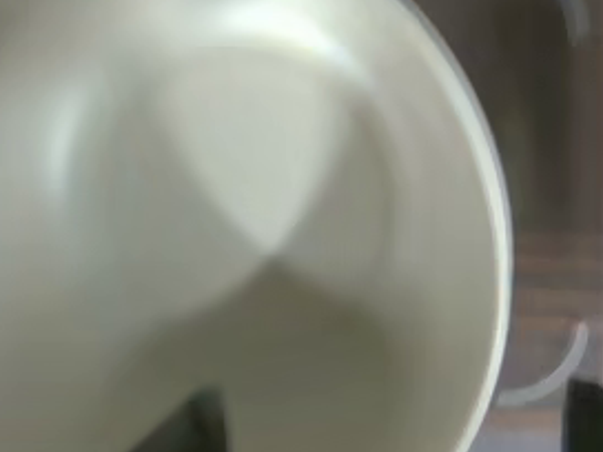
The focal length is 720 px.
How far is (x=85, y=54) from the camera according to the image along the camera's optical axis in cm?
20.3

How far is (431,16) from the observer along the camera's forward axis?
0.693ft

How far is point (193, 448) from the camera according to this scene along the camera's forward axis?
8.3 centimetres

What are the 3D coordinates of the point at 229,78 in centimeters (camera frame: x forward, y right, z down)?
(20.8, -2.0, -4.3)

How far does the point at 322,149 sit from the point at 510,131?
0.192ft

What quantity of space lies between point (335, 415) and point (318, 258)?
4.5cm

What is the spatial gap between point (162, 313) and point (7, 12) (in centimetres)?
9.5

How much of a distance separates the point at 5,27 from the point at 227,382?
114mm

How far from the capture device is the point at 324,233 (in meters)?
0.213

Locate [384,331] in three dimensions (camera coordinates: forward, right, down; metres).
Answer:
(0.203, 0.024, 0.029)

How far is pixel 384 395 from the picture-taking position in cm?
19.5

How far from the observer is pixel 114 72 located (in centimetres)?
20.9

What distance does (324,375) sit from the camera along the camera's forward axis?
20.8 cm

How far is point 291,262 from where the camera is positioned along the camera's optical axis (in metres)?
0.218

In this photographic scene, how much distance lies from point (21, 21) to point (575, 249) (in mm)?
170

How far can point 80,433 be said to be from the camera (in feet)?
0.682

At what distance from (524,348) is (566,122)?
0.074m

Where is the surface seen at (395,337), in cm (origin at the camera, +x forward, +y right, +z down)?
(19.9, 2.6, 3.0)
